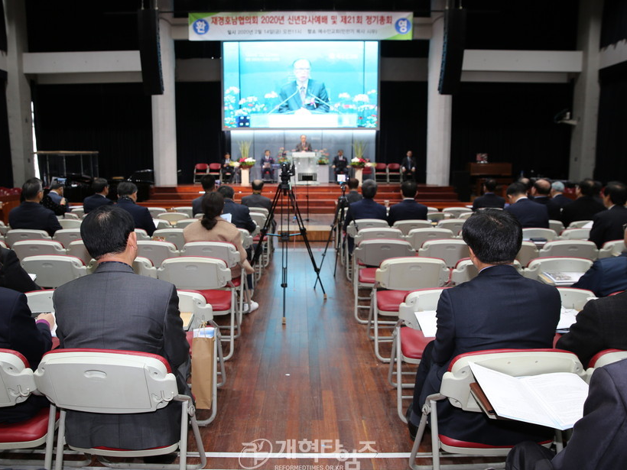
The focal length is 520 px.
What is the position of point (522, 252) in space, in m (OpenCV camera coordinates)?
(1.74, 0.15, 4.39)

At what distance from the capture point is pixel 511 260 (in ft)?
7.16

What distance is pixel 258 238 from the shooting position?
268 inches

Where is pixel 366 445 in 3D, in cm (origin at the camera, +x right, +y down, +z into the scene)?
(28, 111, 275)

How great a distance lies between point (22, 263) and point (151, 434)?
7.67 ft

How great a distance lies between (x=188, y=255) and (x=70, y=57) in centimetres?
1298

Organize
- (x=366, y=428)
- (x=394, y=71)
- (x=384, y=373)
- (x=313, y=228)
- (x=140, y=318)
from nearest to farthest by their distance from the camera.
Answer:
(x=140, y=318) → (x=366, y=428) → (x=384, y=373) → (x=313, y=228) → (x=394, y=71)

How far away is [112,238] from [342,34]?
11.9m

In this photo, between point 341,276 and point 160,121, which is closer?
point 341,276

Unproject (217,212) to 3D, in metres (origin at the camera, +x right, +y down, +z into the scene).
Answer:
(-0.80, -0.19, 4.31)

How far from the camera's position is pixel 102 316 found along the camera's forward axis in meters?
1.98

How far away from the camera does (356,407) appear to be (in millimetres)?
3173

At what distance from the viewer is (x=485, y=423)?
2.08 metres

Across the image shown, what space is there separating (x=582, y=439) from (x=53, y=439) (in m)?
1.95

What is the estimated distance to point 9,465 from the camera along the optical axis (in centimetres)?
244

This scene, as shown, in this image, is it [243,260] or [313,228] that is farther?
[313,228]

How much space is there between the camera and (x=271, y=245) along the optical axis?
25.6ft

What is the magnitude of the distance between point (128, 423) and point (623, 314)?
1.97m

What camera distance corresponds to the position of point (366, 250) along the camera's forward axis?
4642mm

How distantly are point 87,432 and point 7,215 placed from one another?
9652mm

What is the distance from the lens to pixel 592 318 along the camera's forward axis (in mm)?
2064

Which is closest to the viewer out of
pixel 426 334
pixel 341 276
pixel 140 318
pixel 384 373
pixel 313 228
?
pixel 140 318

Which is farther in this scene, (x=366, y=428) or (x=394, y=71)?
(x=394, y=71)
